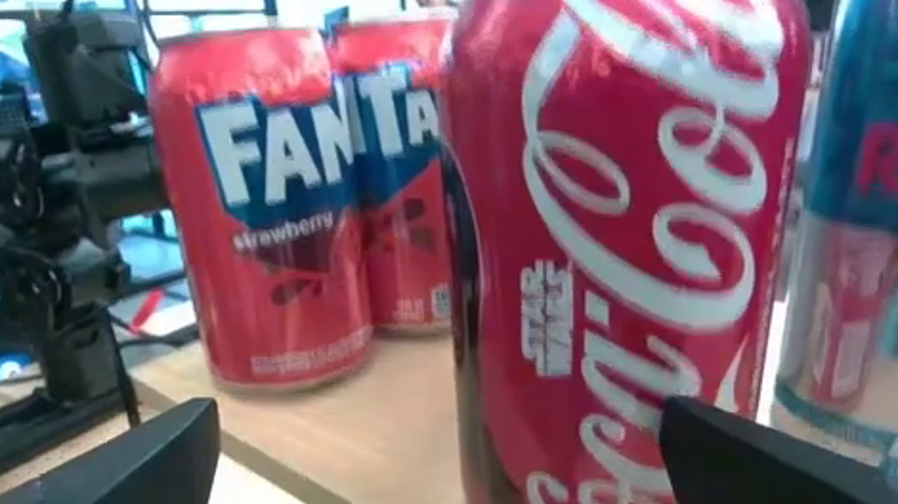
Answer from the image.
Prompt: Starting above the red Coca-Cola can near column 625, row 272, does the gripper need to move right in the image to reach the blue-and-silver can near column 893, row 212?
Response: yes

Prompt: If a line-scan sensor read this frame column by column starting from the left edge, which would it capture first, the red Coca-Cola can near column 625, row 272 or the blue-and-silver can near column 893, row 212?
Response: the red Coca-Cola can

